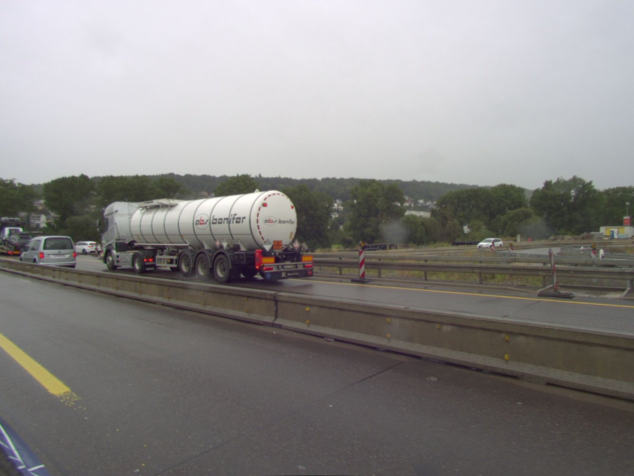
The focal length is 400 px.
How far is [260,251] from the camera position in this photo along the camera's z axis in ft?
47.0

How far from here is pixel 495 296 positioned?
34.1ft

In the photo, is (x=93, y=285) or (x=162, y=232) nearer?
(x=93, y=285)

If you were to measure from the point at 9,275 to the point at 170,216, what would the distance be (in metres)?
8.99

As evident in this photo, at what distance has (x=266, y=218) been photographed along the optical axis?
1316 cm

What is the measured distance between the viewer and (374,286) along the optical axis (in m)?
13.0

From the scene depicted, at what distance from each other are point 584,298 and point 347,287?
255 inches

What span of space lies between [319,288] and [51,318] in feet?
23.7

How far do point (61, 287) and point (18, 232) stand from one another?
36408 millimetres

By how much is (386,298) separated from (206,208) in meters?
8.70

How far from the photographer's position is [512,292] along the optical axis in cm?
1150

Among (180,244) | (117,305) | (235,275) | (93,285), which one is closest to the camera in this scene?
(117,305)

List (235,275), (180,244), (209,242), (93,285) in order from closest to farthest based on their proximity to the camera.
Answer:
(93,285) → (235,275) → (209,242) → (180,244)

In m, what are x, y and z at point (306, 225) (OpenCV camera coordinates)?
(-0.38, -0.43, 14.39)

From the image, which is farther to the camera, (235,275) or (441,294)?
(235,275)

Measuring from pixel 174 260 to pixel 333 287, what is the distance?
789cm

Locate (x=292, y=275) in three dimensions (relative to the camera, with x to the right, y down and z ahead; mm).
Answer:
(-819, 1186, 13002)

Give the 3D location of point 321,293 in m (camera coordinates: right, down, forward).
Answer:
(0.12, 1.56, 11.49)

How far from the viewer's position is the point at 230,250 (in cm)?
1420

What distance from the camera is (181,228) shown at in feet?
55.1

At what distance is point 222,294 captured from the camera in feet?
25.6

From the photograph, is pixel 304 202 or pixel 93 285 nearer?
pixel 93 285

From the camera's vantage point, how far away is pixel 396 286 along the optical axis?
13.8 meters
